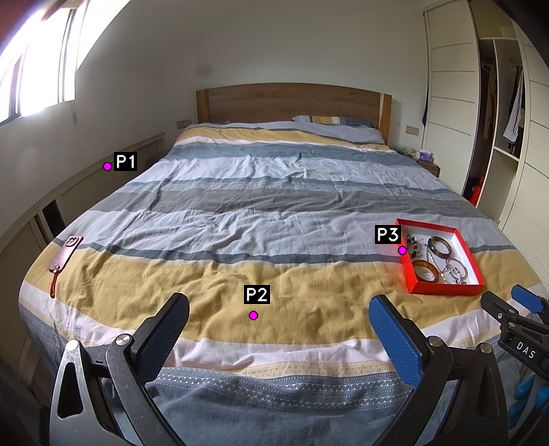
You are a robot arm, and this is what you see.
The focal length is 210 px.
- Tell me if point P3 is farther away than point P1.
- no
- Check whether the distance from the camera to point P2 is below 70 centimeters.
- yes
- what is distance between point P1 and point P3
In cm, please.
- 179.0 centimeters
